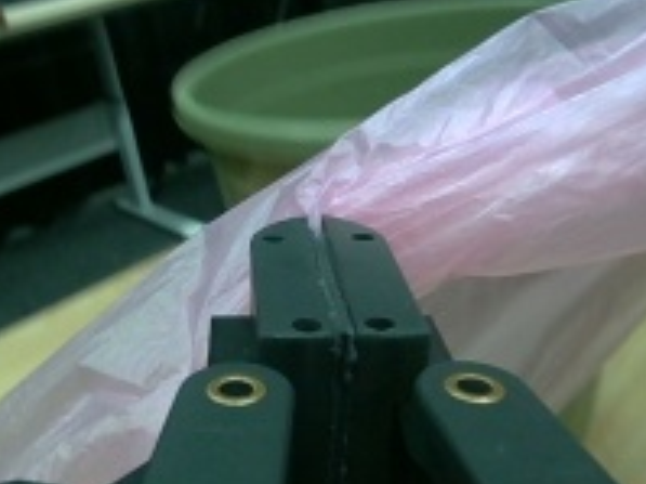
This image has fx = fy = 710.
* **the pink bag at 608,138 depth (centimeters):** 11.8
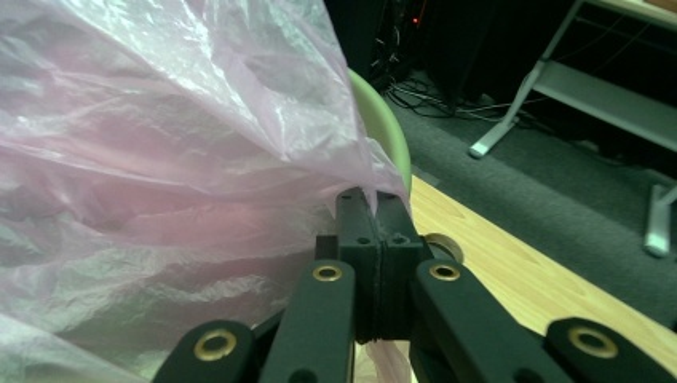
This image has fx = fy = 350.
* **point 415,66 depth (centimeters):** 205.7
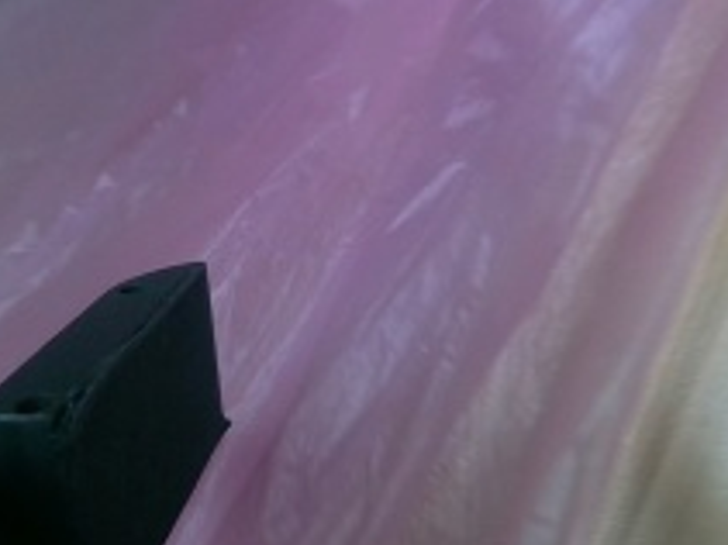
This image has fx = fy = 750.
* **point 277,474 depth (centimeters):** 13.3
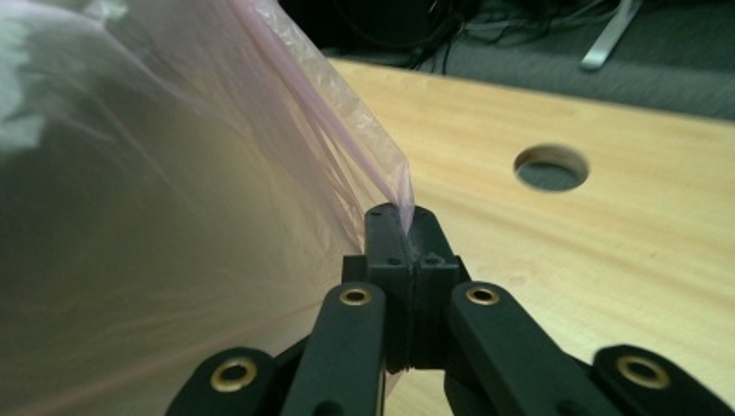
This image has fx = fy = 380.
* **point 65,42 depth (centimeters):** 13.9
